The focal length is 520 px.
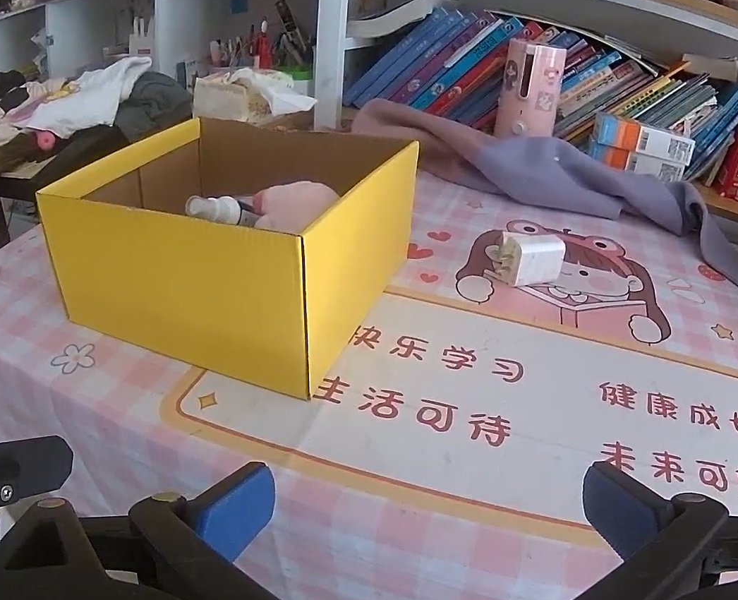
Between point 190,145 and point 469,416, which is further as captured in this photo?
point 190,145

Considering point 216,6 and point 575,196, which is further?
point 216,6

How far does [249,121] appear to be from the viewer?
0.681 meters

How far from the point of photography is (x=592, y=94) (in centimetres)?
71.0

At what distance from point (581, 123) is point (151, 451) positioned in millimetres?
725

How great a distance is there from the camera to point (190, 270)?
317mm

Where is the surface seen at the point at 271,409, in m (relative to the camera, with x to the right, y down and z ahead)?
(-0.064, 0.070, 0.335)

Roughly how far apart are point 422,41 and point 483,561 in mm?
765

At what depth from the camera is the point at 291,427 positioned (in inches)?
12.73

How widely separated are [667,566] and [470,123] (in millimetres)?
817

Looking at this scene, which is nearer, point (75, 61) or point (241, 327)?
point (241, 327)

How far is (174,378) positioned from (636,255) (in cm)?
50.4

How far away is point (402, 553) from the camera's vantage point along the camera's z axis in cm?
25.6

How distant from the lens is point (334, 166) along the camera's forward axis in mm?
480

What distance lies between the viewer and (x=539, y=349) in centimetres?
40.1

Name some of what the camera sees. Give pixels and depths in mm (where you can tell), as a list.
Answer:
- purple cloth (556, 169): 629 mm
- table (513, 550): 251 mm
- white charger plug (531, 258): 458 mm
- white spray bottle (219, 208)

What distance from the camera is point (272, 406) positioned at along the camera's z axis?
1.106 feet

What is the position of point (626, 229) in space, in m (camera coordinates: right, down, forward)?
(0.330, -0.097, 0.620)
